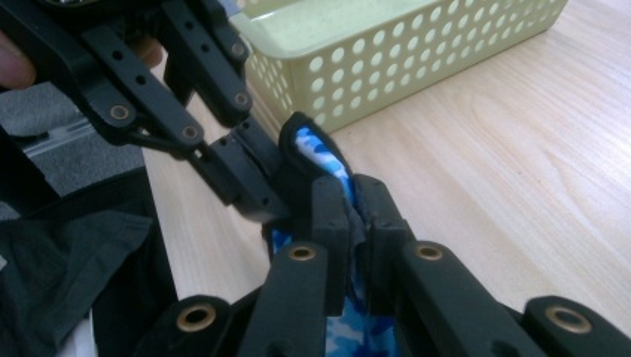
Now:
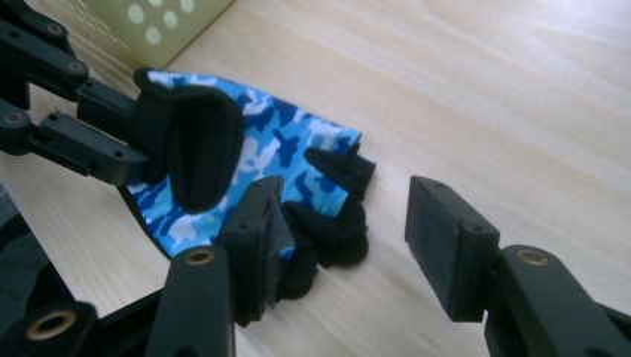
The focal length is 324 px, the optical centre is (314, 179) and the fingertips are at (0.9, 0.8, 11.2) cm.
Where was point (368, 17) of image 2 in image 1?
[506, 173]
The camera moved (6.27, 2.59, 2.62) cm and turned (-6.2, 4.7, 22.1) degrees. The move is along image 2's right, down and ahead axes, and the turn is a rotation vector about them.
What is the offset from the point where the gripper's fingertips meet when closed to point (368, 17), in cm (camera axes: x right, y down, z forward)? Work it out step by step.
Same point in image 1: (506, 173)
Lens distortion: small
With the camera's turn undone = (506, 173) rotated by (6.2, -4.7, -22.1) degrees = (453, 74)
Disparity in x = 453 - 368 = 85 px
Pixels from centre = 453 - 314 = 139 px
Depth = (focal length * move right - pixels from centre * move ahead) / disparity = (324 * 6.27 - 139 * 2.62) / 85 = (2031.48 - 364.18) / 85 = 1667.3 / 85 = 19.6 cm
Right of the camera = (x - centre x) * depth / focal length = (368 - 314) * 19.6 / 324 = 3.3 cm
Down from the camera = (y - centre y) * depth / focal length = (17 - 179) * 19.6 / 324 = -9.8 cm
From the fingertips = (right, down, depth) - fingertips = (3.3, -9.8, 19.6) - (0.9, 0.8, 11.2) = (2.4, -10.6, 8.4) cm
Would the fingertips close on that exact spot? no
